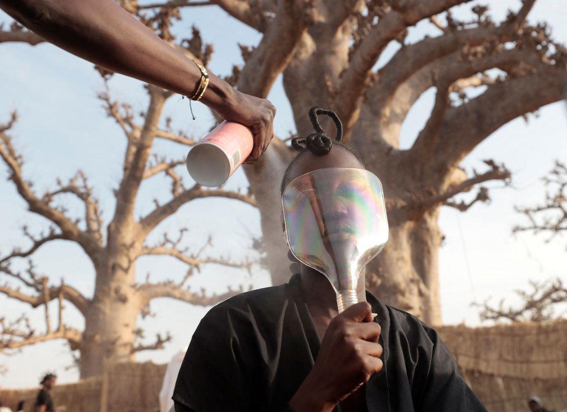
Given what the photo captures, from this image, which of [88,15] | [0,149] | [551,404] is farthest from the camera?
[0,149]

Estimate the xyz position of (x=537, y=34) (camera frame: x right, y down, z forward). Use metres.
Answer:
(2.91, -1.97, 6.61)

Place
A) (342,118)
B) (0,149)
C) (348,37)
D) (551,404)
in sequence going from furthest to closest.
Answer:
(0,149), (348,37), (551,404), (342,118)

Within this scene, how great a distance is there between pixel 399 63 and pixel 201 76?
765 cm

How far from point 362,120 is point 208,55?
3182 millimetres

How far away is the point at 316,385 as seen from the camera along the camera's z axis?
45.3 inches

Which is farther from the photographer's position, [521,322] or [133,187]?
[133,187]

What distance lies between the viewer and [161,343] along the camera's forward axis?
501 inches

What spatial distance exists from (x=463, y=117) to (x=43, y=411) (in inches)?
281

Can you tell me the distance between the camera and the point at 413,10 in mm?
5371

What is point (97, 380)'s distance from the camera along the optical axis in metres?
11.7

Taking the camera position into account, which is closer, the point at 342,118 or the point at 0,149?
the point at 342,118

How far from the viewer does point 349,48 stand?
7973 millimetres

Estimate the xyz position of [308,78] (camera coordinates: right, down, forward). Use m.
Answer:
(0.37, -1.86, 8.40)

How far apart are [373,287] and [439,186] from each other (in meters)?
2.37

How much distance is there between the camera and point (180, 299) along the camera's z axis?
14750 millimetres

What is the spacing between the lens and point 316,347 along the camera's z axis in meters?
1.43

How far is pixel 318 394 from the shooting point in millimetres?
1147

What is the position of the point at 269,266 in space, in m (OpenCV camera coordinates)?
(-0.14, 0.61, 5.79)

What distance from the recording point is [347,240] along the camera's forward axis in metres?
1.27

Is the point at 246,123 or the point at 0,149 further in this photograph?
the point at 0,149

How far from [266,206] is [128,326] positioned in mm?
8696

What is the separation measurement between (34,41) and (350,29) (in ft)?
16.1
